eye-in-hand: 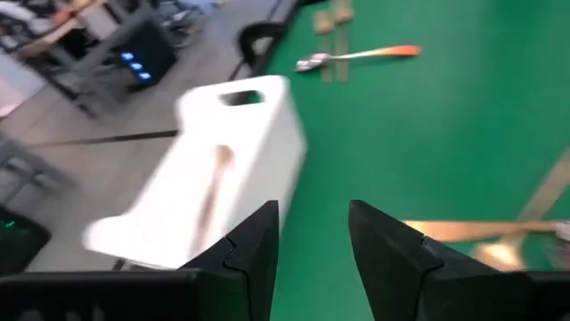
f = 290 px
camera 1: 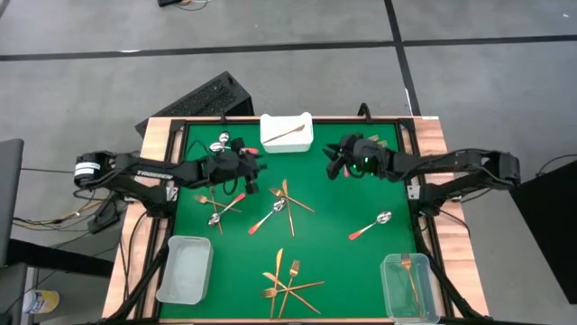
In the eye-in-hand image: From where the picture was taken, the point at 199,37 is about 3493 mm away.
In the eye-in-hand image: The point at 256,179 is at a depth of 230 mm.
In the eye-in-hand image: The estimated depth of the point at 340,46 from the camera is 426 mm.
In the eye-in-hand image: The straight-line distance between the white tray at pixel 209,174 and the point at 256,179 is 131 mm.
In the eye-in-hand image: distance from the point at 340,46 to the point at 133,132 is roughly 2653 mm
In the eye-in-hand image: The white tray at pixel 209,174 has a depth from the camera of 342 mm.
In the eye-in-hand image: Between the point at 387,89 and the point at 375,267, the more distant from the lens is the point at 387,89.
